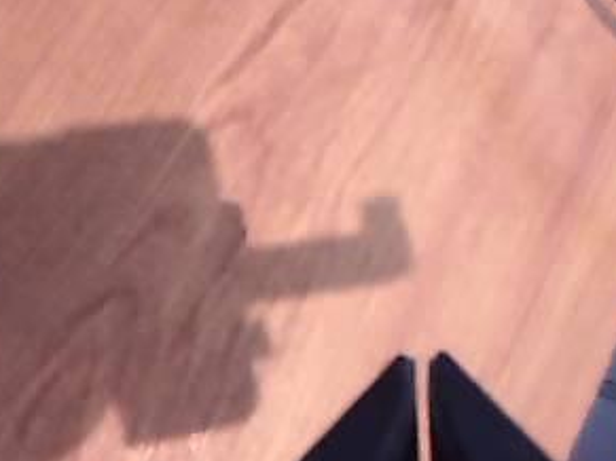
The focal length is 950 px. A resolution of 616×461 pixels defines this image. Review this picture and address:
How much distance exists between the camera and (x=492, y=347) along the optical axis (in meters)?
0.235

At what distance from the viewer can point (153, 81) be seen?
21.3 cm

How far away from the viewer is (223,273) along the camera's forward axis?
218mm

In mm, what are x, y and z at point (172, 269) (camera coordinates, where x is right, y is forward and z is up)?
(-30, 215, -9)

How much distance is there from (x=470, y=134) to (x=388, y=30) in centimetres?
3.3

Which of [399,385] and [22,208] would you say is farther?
[22,208]

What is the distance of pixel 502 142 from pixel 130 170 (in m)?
0.090

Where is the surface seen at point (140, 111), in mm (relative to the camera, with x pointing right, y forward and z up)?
(-36, 212, 26)

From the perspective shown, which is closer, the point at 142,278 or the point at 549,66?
the point at 142,278

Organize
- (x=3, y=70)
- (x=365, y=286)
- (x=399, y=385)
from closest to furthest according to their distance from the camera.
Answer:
(x=399, y=385)
(x=3, y=70)
(x=365, y=286)

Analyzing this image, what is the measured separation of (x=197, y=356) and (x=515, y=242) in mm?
82

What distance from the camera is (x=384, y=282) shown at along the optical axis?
22.8 cm

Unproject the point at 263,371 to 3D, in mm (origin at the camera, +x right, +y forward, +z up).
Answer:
(-10, 221, -32)

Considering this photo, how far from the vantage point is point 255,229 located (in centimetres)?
22.0

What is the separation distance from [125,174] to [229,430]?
0.062m

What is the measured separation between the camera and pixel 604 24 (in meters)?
0.241

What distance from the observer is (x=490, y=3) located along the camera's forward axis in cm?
23.2

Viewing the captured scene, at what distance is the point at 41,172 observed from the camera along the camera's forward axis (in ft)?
0.682

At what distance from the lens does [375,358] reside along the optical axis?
0.747ft

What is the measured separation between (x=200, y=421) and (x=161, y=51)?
83 mm

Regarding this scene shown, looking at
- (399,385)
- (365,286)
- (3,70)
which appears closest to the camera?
(399,385)

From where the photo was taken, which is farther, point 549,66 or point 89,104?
point 549,66
